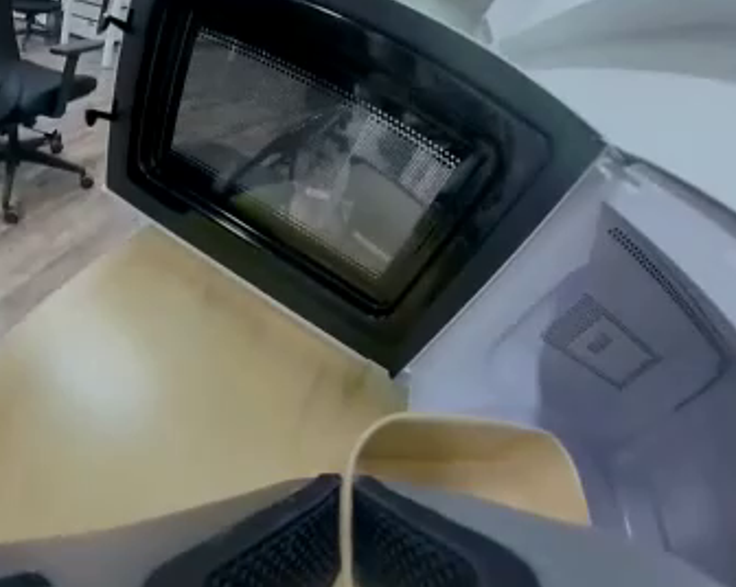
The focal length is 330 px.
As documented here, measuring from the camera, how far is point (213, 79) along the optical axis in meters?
0.21

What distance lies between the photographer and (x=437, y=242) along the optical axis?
233 mm

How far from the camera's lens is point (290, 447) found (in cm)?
21.7

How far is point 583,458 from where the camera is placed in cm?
27.9

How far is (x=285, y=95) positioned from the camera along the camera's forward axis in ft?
0.69

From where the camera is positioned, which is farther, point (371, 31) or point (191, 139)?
point (191, 139)

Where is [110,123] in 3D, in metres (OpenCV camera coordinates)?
(-0.232, -0.161, 0.237)

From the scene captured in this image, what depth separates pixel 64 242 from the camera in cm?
95.7

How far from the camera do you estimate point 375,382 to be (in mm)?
293

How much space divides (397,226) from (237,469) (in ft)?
0.67

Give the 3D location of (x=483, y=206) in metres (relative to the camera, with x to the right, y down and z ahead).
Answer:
(0.074, -0.056, 0.206)

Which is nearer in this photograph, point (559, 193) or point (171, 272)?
point (559, 193)

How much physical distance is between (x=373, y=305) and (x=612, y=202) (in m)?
0.18

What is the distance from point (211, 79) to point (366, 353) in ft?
0.85

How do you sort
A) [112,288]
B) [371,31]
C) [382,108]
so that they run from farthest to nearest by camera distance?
[112,288] → [382,108] → [371,31]

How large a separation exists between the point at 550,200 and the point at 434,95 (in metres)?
0.09

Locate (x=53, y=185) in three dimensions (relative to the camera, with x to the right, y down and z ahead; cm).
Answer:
(-139.7, -51.6, 109.2)

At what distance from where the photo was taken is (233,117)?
22.8cm

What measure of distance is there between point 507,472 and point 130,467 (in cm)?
22.5

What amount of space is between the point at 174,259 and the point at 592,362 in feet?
1.33

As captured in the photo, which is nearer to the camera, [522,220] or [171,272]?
[522,220]

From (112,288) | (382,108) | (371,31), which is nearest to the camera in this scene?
(371,31)

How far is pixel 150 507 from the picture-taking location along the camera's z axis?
0.15m
